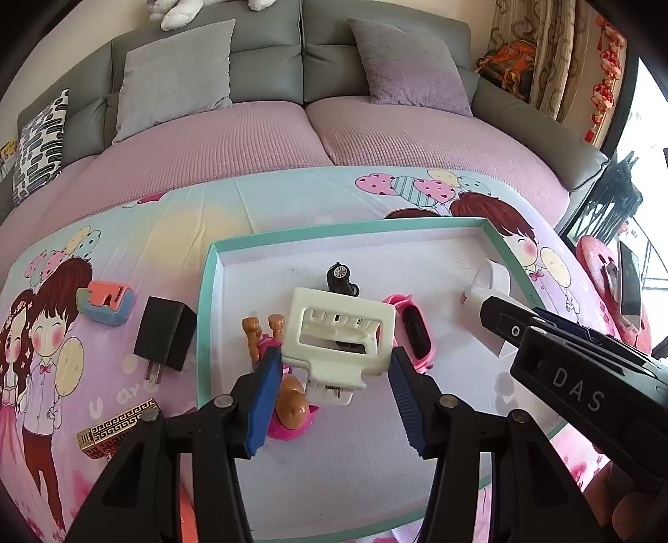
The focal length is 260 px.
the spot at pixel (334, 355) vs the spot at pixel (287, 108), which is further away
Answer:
The spot at pixel (287, 108).
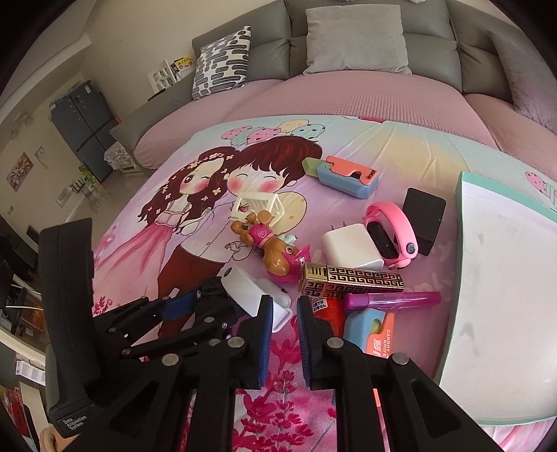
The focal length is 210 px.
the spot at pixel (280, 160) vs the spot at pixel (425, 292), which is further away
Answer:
The spot at pixel (280, 160).
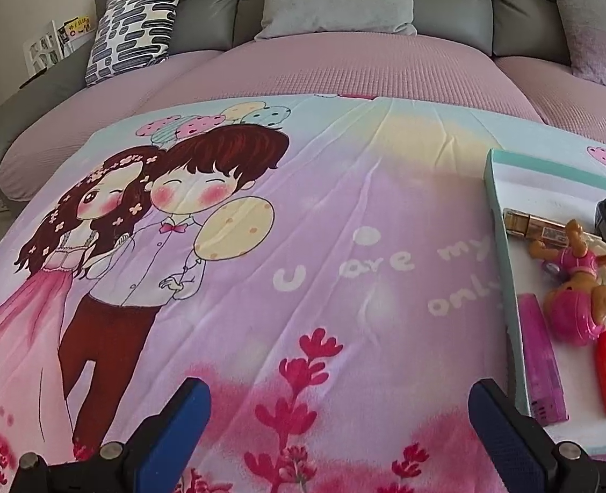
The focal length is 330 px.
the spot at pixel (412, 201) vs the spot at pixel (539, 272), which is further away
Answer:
The spot at pixel (412, 201).
